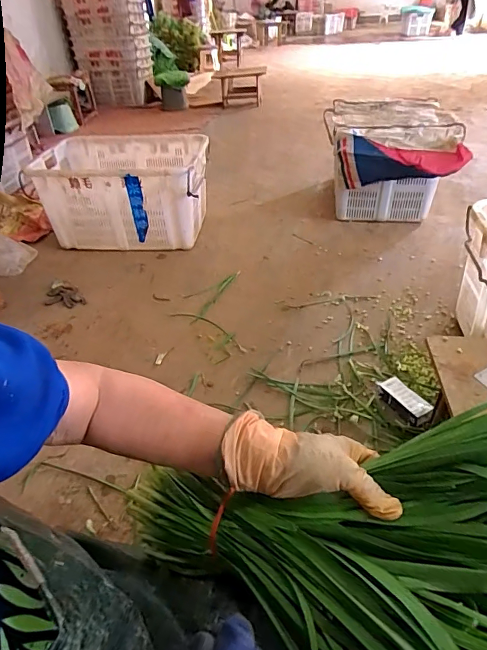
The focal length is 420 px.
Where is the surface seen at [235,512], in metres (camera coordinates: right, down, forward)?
(-0.007, 0.168, 0.375)

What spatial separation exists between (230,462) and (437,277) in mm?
1411

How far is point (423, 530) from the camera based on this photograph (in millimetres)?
318

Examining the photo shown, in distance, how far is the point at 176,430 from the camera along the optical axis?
0.376 metres

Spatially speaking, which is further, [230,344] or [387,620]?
[230,344]

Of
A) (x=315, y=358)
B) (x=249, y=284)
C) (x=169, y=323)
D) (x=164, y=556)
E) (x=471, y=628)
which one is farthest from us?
(x=249, y=284)

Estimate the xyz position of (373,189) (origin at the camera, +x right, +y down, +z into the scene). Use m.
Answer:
(0.547, -0.567, 1.753)

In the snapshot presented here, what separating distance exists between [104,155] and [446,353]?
5.693 feet

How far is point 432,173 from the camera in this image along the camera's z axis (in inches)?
61.52

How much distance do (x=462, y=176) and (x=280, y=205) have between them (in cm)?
99.9

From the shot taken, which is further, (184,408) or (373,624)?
(184,408)

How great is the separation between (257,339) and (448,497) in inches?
38.30

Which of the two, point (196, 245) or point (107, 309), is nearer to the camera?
point (107, 309)

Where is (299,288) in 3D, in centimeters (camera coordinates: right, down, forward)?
(20.3, -13.4, 151.3)

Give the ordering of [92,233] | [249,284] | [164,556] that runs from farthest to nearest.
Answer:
[92,233], [249,284], [164,556]

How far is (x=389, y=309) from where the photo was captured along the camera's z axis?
1.383m

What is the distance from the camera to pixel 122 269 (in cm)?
170.4

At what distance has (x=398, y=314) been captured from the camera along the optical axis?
136.1 centimetres

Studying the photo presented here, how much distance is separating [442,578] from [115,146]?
81.15 inches

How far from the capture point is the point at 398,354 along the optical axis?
1.215m

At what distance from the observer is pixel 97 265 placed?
1.755m

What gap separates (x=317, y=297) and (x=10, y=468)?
1238 mm

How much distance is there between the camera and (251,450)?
1.168 feet
